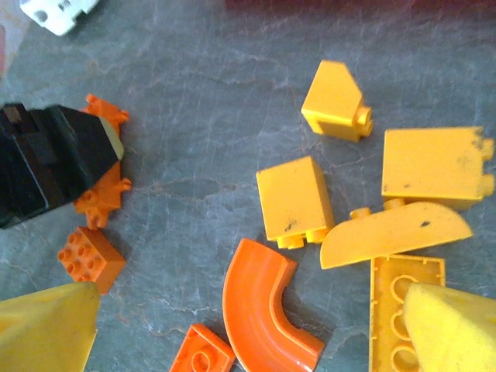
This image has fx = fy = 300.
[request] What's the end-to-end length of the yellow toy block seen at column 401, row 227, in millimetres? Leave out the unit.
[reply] 57
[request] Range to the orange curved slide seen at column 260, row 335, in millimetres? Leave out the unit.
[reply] 165
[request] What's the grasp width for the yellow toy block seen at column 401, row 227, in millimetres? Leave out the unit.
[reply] 24
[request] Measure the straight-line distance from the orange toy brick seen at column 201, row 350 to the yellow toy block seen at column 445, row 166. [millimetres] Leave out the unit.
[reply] 165
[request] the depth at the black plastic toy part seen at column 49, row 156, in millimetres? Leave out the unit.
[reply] 178
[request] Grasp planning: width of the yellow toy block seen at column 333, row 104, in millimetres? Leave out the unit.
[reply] 32
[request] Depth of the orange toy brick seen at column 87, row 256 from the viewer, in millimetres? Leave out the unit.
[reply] 228
